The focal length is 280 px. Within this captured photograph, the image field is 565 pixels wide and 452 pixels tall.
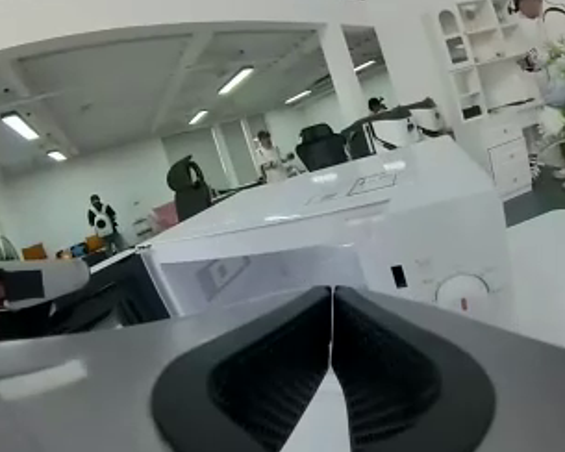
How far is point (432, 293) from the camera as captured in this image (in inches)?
7.62

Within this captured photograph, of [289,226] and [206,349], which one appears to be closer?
[206,349]

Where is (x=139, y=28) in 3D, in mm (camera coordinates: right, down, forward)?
(-1245, -1504, 1872)

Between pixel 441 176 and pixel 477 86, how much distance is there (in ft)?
8.357

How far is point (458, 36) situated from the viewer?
5.734 ft

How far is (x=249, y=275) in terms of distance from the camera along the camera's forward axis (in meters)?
0.583

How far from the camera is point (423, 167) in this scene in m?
0.244

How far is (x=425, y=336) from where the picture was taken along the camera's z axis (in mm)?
74

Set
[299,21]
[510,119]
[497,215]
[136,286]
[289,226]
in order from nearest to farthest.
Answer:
[497,215] < [289,226] < [136,286] < [510,119] < [299,21]

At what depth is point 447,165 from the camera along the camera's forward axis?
22.5 cm

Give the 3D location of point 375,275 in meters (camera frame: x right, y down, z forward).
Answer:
(0.081, 0.046, 0.245)

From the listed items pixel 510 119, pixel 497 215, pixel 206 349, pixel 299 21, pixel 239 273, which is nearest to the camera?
pixel 206 349

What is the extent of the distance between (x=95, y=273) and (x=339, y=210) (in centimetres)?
30.8

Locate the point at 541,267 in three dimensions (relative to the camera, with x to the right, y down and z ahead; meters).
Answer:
(0.406, 0.091, 0.341)

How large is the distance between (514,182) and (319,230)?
2.382m

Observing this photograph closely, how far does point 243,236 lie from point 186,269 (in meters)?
0.183

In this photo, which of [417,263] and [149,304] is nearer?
[417,263]

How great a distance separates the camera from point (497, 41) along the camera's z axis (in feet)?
5.380

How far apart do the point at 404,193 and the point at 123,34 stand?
2673mm

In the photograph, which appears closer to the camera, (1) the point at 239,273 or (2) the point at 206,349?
(2) the point at 206,349

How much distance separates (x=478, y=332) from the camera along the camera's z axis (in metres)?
0.070

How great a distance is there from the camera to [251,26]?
7.511ft

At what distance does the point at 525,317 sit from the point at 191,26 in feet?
9.161
